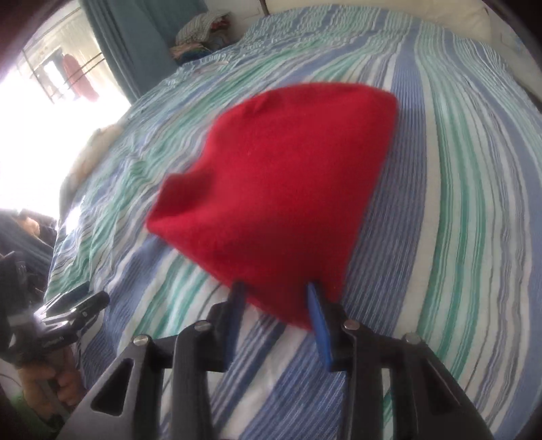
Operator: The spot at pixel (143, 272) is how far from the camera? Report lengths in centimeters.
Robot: around 18.3 centimeters
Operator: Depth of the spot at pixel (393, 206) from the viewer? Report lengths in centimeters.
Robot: around 14.0 centimeters
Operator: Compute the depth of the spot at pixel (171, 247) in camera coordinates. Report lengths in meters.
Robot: around 0.187 meters
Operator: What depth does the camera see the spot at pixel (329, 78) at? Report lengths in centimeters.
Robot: around 27.4 centimeters
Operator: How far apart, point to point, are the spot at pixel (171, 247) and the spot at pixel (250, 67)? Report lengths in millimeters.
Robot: around 539 millimeters
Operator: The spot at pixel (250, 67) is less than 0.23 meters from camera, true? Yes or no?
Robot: no
